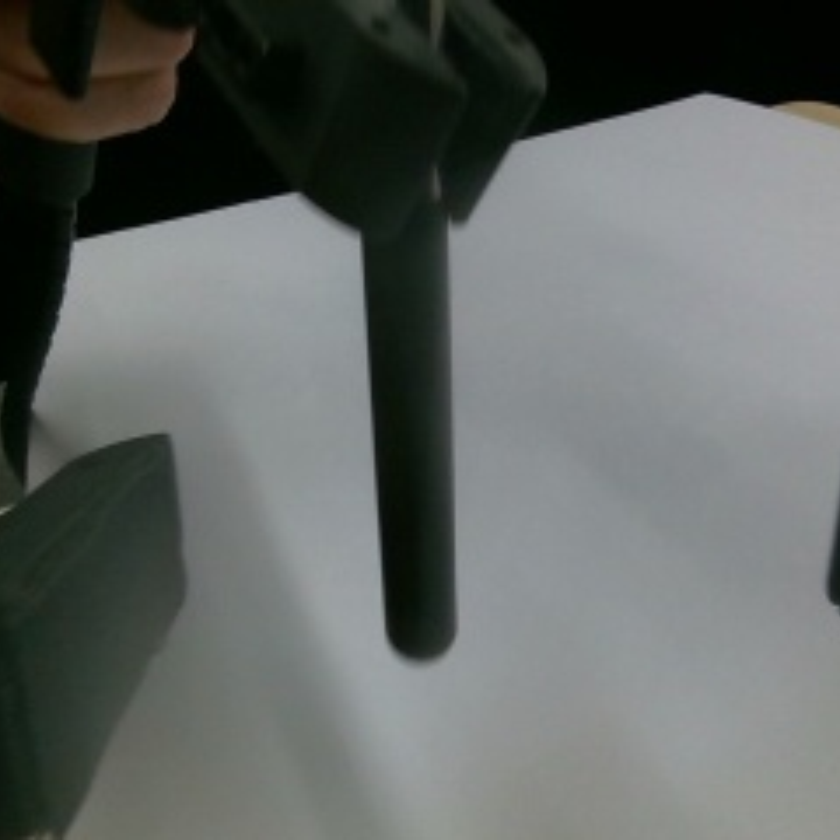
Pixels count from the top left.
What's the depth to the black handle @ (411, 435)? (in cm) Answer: The black handle @ (411, 435) is at a depth of 10.8 cm.
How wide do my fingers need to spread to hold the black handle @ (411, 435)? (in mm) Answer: For the black handle @ (411, 435), the width is 11 mm.
